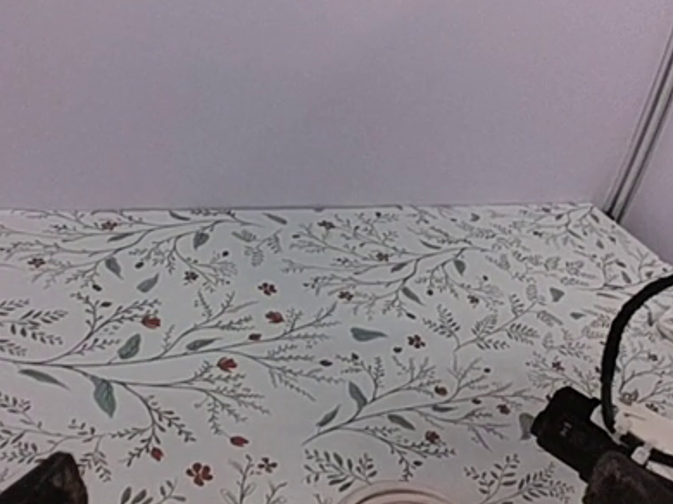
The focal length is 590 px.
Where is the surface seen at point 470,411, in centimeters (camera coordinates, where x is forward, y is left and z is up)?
(45.9, -10.8, -13.1)

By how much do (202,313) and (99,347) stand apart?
3.79 inches

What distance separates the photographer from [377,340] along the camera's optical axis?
20.06 inches

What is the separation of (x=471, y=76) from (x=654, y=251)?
46.6cm

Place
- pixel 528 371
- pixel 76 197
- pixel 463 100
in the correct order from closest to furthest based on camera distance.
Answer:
pixel 528 371 < pixel 76 197 < pixel 463 100

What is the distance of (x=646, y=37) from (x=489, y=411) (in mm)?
626

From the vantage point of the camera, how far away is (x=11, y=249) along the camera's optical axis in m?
0.486

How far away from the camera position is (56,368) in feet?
1.290

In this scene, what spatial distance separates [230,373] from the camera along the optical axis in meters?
0.437

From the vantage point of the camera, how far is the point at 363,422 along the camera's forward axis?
427 mm

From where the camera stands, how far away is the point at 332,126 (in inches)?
24.87

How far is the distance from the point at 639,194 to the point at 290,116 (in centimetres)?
62.9

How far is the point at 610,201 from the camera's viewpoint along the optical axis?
0.918 metres

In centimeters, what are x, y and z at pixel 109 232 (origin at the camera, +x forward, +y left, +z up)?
(54.9, 22.2, 1.7)

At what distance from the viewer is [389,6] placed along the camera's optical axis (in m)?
0.572

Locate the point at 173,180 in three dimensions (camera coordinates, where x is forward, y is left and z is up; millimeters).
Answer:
(593, 170, 73)

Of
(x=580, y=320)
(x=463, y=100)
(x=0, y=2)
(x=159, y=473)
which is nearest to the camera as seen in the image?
(x=159, y=473)

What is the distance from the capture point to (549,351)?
54.7 centimetres

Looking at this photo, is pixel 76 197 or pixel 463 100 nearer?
pixel 76 197

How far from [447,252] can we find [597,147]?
362 mm

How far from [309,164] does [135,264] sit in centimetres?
22.9

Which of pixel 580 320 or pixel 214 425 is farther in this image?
pixel 580 320

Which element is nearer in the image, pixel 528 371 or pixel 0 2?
pixel 0 2
